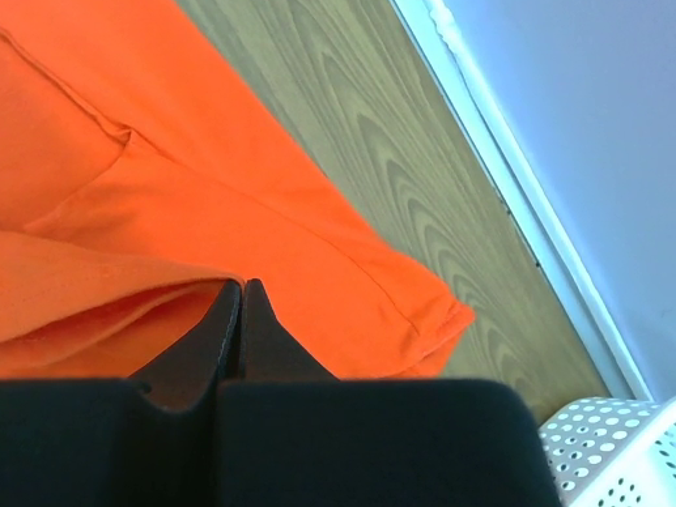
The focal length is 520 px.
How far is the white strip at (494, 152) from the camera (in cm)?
37.7
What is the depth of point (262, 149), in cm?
30.5
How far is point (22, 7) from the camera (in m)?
0.268
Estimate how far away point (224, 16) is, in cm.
31.2
